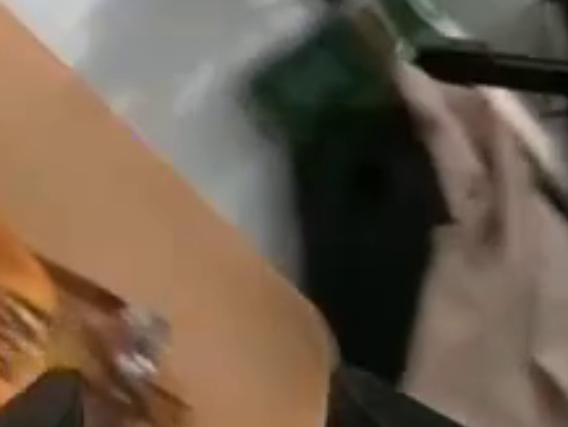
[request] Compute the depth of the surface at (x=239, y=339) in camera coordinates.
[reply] About 12.2 in.
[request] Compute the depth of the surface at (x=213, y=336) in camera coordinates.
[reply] About 12.2 in.
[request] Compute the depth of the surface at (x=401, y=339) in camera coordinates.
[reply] About 17.1 in.
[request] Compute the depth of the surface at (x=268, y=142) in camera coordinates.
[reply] About 18.7 in.
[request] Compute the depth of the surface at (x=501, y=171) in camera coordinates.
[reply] About 20.7 in.
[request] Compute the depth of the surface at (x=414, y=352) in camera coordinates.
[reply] About 17.1 in.
